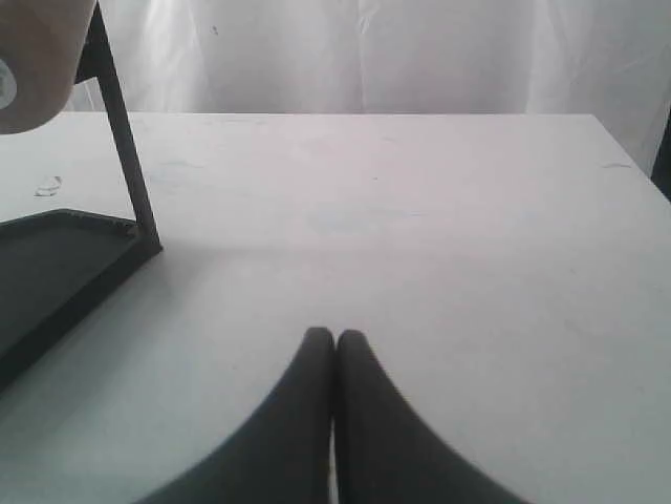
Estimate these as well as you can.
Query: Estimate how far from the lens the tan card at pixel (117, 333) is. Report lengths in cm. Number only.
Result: Not in this picture.
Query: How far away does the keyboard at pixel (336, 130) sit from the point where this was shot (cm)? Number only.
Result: Not in the image.
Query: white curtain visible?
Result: Yes.
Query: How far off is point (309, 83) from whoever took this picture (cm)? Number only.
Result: 78
